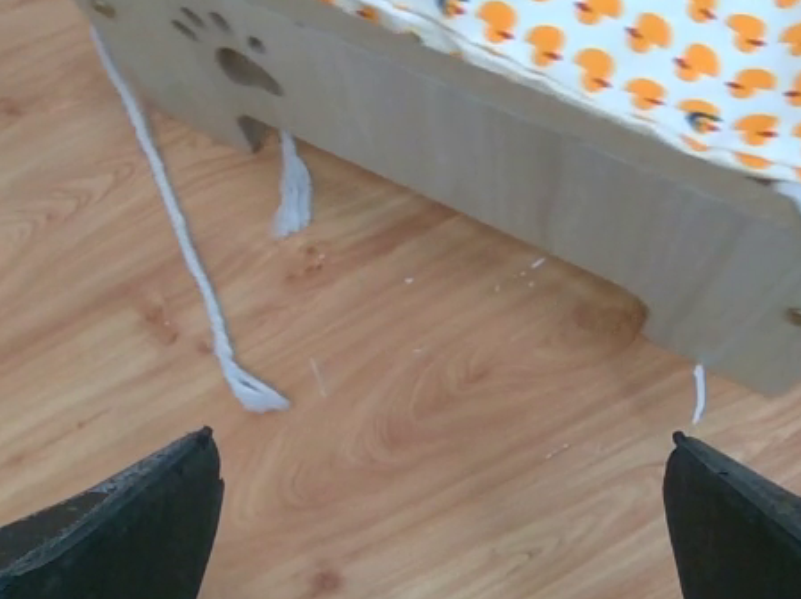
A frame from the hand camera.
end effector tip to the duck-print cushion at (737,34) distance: 22.7 cm
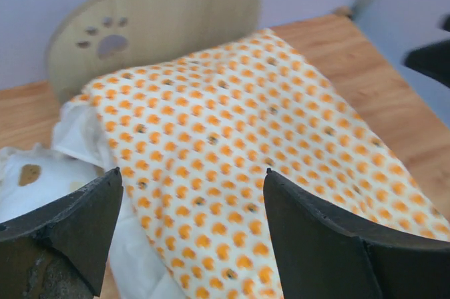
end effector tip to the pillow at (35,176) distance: 37.5 cm
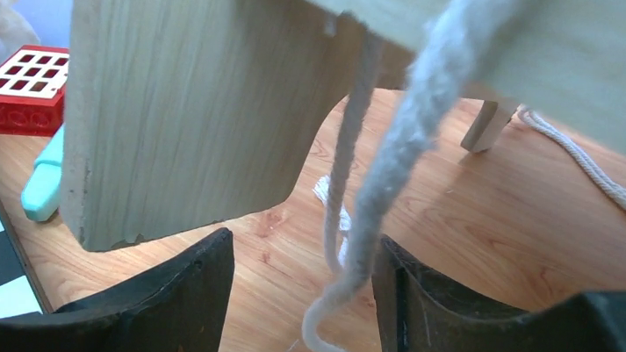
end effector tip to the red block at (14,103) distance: 27.9 cm
